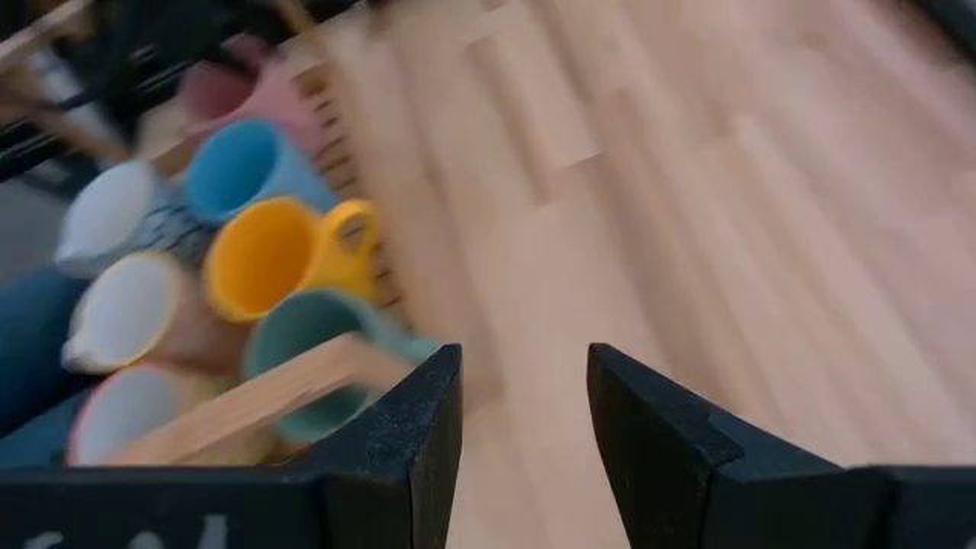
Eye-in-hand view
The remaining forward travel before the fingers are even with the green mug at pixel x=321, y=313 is 202 millimeters.
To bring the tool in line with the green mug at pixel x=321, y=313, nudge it left.
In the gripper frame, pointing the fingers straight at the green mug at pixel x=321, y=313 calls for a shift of 119 millimeters left and 81 millimeters down.
